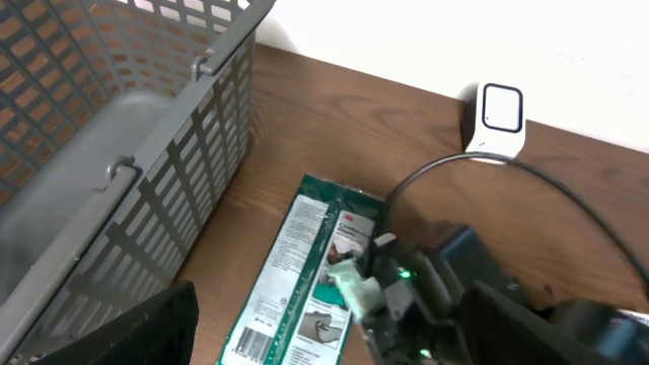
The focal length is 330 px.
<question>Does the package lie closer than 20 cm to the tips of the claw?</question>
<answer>no</answer>
